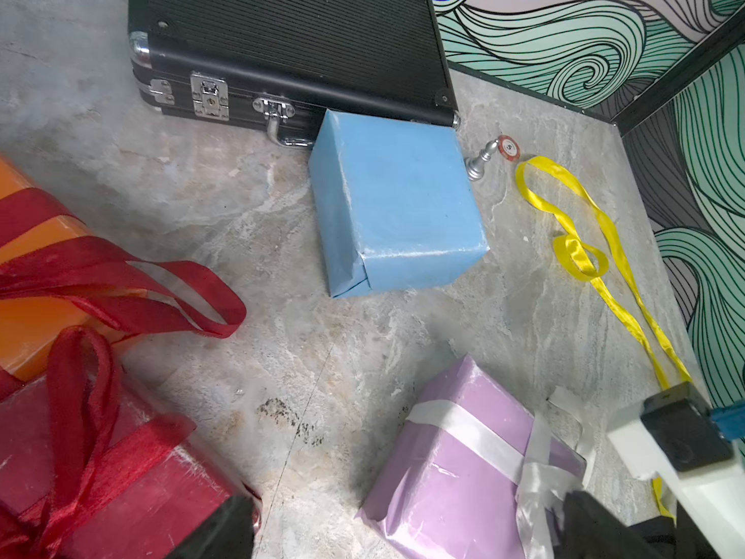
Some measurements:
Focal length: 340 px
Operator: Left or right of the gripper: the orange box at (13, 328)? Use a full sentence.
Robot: With the gripper as reference, the orange box at (13, 328) sits to the left.
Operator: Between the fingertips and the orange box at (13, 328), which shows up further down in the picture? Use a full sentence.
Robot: In the picture, the fingertips appear further down.
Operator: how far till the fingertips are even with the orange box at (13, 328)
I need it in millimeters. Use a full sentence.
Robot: In the pointing direction, the distance still to close between the jaws and the orange box at (13, 328) is 82 mm.
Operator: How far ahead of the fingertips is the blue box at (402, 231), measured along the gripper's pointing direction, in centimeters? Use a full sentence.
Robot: Depth-wise, along the approach, the blue box at (402, 231) lies in front of the fingers by 21.5 cm.
